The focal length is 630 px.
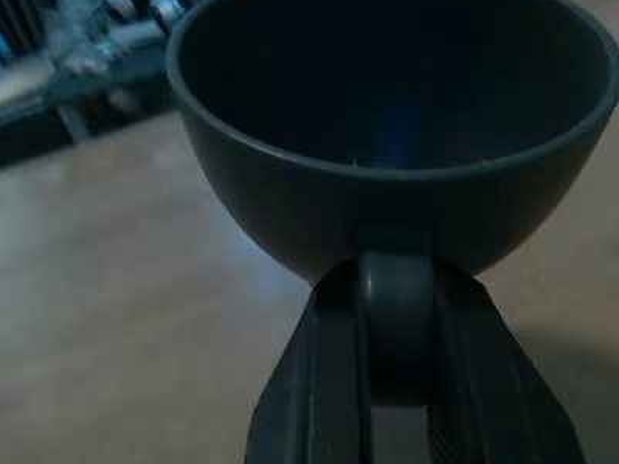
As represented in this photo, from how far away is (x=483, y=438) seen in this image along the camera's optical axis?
70mm

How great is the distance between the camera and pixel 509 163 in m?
0.09

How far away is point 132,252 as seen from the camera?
0.30 meters

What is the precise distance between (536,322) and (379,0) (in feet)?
0.36

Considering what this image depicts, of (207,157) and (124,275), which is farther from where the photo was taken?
(124,275)

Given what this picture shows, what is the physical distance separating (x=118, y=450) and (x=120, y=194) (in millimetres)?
183

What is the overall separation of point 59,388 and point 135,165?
17.8 centimetres

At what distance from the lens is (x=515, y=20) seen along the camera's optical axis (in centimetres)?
14.4

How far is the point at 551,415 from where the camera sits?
7.4 cm

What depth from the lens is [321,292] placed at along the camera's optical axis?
9.1 centimetres

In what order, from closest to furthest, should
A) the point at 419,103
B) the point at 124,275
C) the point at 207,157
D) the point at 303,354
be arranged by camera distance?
1. the point at 303,354
2. the point at 207,157
3. the point at 419,103
4. the point at 124,275

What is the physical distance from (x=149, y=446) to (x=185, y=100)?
0.14 meters

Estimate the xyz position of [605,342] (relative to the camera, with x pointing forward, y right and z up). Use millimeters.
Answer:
(188, 88, -33)

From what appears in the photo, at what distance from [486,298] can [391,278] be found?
0.01m

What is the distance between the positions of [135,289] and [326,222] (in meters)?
0.19

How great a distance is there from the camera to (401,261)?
0.313 feet

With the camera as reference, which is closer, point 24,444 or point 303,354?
point 303,354

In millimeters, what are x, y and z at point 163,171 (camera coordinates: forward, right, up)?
(366, -84, 35)

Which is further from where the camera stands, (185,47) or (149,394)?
(149,394)

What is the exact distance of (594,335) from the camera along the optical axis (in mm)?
190

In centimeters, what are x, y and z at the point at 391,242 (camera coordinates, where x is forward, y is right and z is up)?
(9.8, 1.3, -0.2)

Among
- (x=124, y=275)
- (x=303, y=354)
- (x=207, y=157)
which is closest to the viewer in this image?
(x=303, y=354)

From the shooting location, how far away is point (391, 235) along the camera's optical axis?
0.10 m
